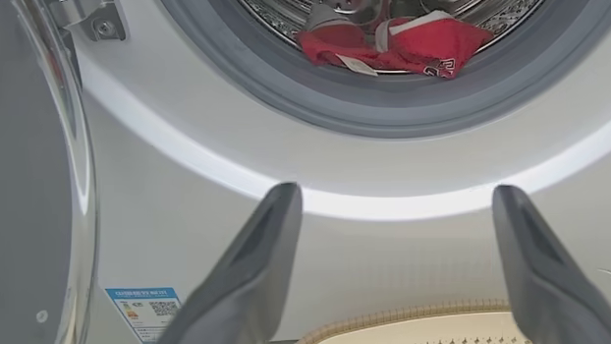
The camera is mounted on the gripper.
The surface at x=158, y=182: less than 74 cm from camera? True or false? True
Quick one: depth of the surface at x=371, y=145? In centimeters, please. I'd say 38 cm.
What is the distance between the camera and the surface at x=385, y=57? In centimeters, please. That's 37 cm.
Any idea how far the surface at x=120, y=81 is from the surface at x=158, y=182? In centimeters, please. About 9 cm.
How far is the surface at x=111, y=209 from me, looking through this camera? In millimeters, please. Around 442 mm.
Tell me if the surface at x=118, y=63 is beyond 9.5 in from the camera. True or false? True
